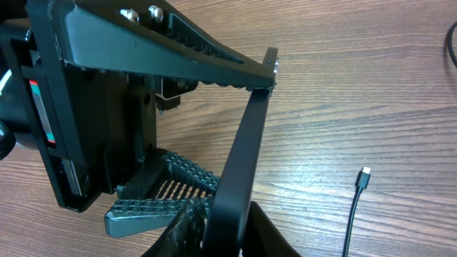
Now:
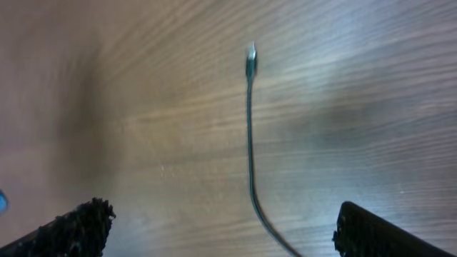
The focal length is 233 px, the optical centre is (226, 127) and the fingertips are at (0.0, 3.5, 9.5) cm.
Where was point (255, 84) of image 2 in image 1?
[361, 195]
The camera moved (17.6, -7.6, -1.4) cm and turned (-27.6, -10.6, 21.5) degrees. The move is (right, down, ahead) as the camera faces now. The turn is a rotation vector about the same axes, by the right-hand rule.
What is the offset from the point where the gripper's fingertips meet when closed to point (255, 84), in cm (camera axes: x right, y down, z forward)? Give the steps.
In image 1: (361, 195)
Lens distortion: small
Without the rotation = (361, 195) rotated by (27.6, 10.6, -21.5) degrees = (428, 10)
Shift in x = 428 - 255 = 173 px
Pixels from centre = 428 - 226 = 202 px
Depth = (focal length * move right - pixels from centre * move ahead) / shift = (233 * 17.6 - 202 * (-1.4)) / 173 = (4100.8 - (-282.8)) / 173 = 4383.6 / 173 = 25.3 cm
Right of the camera = (x - centre x) * depth / focal length = (255 - 226) * 25.3 / 233 = 3.1 cm
Down from the camera = (y - centre y) * depth / focal length = (84 - 127) * 25.3 / 233 = -4.7 cm
Offset = (right, down, depth) - fingertips = (3.1, -4.7, 25.3) - (0.0, 3.5, 9.5) = (3.1, -8.2, 15.8) cm
Between the fingers? no
